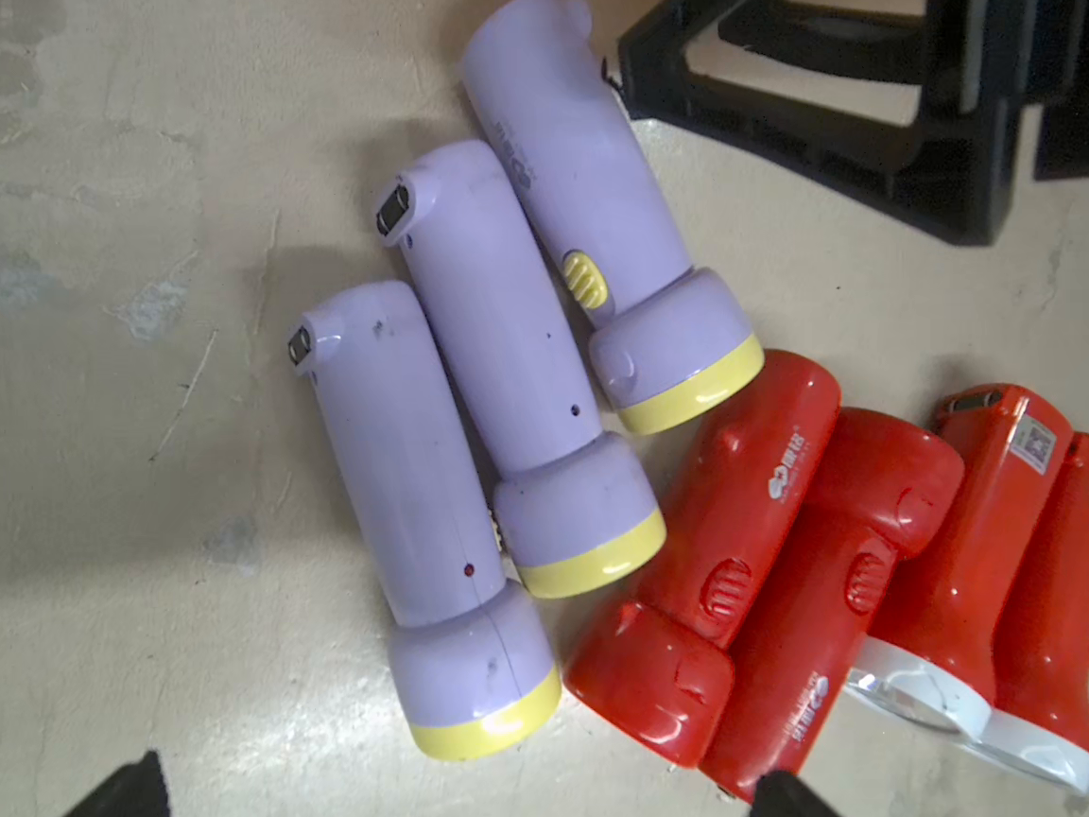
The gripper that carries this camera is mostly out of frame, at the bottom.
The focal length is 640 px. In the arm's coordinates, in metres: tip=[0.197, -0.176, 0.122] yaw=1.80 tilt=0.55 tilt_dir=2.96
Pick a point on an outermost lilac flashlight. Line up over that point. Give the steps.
Outermost lilac flashlight: at (676, 351)
Going straight down, the gripper lands at: (397, 662)
Gap right in the picture ≈ 0.077 m
Gap up in the picture ≈ 0.078 m
Picture right, in the arm's axes = (cos(yaw), sin(yaw)) = (cos(1.80), sin(1.80)) = (-0.227, 0.974)
Picture up, in the arm's axes = (-sin(yaw), cos(yaw)) = (-0.974, -0.227)
Move = gap right × picture right + gap up × picture up = 0.077 × (-0.227, 0.974) + 0.078 × (-0.974, -0.227) = (-0.093, 0.057) m
Target = tip + move = (0.197, -0.176) + (-0.093, 0.057) = (0.104, -0.119) m
Length of the move = √((-0.093)² + 0.057²) = 0.109 m
Lined up before the move (within 0.02 m)? 0.109 ≥ 0.02, so no
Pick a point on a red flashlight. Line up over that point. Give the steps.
Red flashlight: at (651, 666)
Going straight down, the gripper lands at: (397, 662)
Gap right in the picture ≈ 0.070 m
Gap up in the picture ≈ -0.004 m
Picture right, in the arm's axes = (cos(yaw), sin(yaw)) = (cos(1.80), sin(1.80)) = (-0.227, 0.974)
Picture up, in the arm's axes = (-sin(yaw), cos(yaw)) = (-0.974, -0.227)
Move = gap right × picture right + gap up × picture up = 0.070 × (-0.227, 0.974) + (-0.004) × (-0.974, -0.227) = (-0.012, 0.069) m
Target = tip + move = (0.197, -0.176) + (-0.012, 0.069) = (0.185, -0.107) m
Length of the move = √((-0.012)² + 0.069²) = 0.070 m
Lined up before the move (within 0.02 m)? 0.070 ≥ 0.02, so no
